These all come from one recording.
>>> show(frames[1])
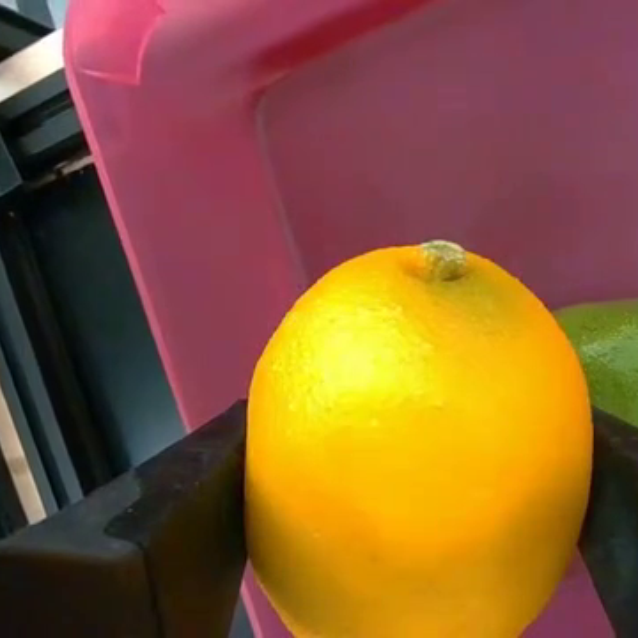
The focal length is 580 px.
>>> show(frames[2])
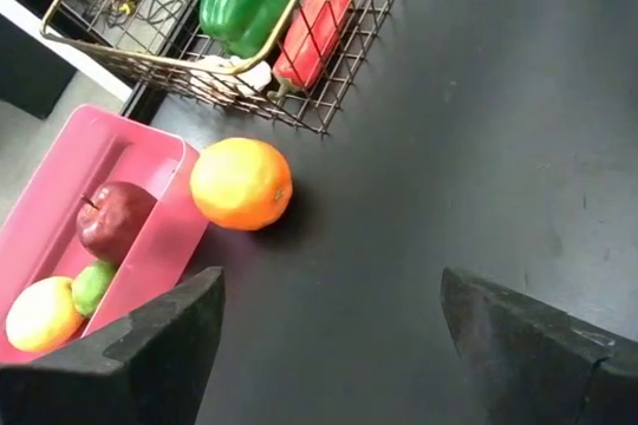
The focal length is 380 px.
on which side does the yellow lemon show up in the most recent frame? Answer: Left.
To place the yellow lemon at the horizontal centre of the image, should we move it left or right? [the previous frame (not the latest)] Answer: Left.
